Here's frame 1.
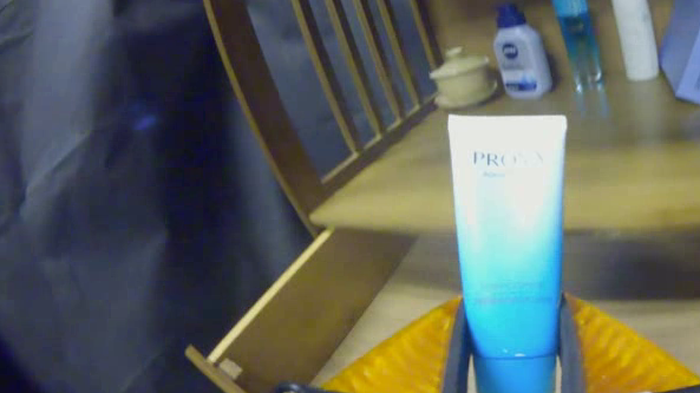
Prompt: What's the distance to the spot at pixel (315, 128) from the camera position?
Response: Along the camera's viewing axis, the spot at pixel (315, 128) is 776 mm out.

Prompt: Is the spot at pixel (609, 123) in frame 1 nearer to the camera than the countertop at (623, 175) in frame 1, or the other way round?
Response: Comparing how far the countertop at (623, 175) in frame 1 and the spot at pixel (609, 123) in frame 1 are from the camera, the nearer is the countertop at (623, 175) in frame 1.

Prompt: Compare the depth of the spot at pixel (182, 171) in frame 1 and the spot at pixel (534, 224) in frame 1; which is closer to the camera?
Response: When the spot at pixel (182, 171) in frame 1 and the spot at pixel (534, 224) in frame 1 are compared by distance to the camera, the closer is the spot at pixel (534, 224) in frame 1.

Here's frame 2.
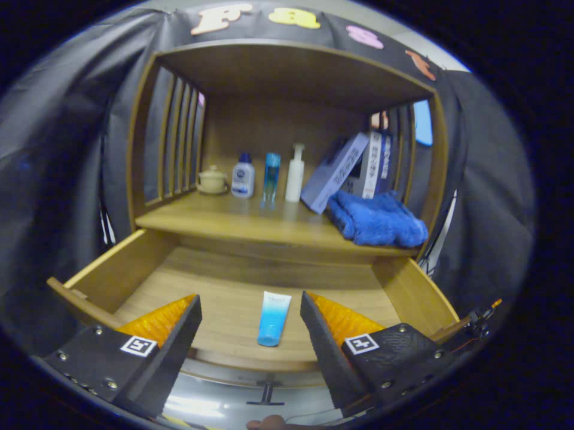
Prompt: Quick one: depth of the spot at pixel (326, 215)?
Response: The spot at pixel (326, 215) has a depth from the camera of 522 mm.

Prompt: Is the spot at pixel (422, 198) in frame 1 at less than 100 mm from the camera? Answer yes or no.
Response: No.

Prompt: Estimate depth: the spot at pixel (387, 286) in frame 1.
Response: The depth of the spot at pixel (387, 286) in frame 1 is 423 mm.

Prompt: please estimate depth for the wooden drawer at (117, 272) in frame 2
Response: The distance from the camera to the wooden drawer at (117, 272) in frame 2 is 210 mm.

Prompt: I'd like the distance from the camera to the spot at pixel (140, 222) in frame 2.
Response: The estimated depth of the spot at pixel (140, 222) in frame 2 from the camera is 291 mm.

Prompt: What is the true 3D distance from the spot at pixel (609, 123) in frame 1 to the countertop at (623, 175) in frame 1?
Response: The Euclidean distance from the spot at pixel (609, 123) in frame 1 to the countertop at (623, 175) in frame 1 measures 108 mm.

